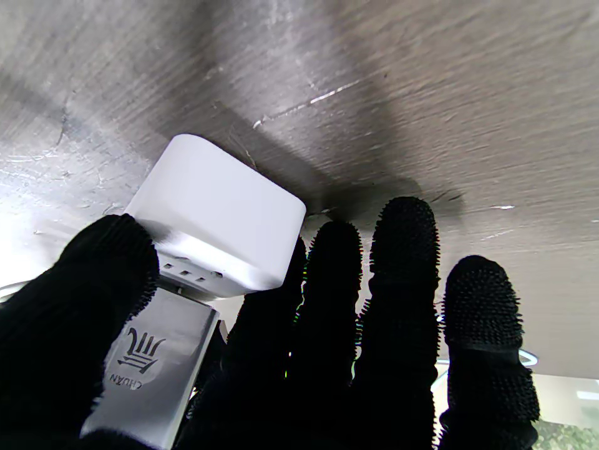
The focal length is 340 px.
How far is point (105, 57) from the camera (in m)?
0.07
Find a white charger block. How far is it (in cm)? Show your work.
Position in the image: (220, 217)
Edges: (144, 181), (286, 272)
Span in the image = √((286 - 144)² + (272 - 181)²) = 169 px
Real span ≈ 4.3 cm
Distance = focal length · real span / span in the image = 340 · 4.3 / 169 = 8.7 cm
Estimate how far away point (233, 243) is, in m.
0.09
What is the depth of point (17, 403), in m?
0.05
